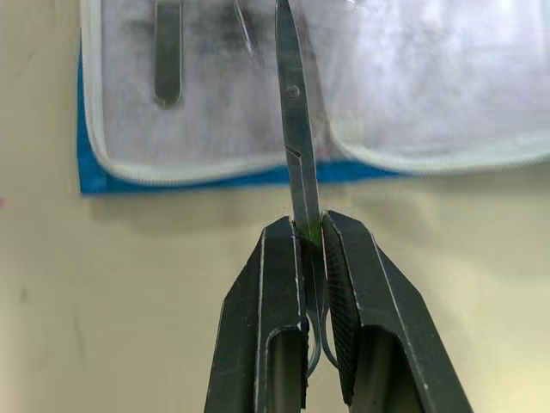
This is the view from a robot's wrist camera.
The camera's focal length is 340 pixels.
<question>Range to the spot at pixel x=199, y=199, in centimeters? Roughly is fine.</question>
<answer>about 12 cm</answer>
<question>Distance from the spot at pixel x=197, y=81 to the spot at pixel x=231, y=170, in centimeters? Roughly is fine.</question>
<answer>about 3 cm</answer>
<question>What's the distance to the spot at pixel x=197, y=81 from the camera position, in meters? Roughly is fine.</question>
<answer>about 0.12 m</answer>
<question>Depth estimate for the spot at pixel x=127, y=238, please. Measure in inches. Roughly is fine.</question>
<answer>about 5 in</answer>
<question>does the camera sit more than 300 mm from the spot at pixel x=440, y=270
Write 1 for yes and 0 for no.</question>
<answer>0</answer>
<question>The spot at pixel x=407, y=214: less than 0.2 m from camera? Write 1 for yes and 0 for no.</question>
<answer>1</answer>
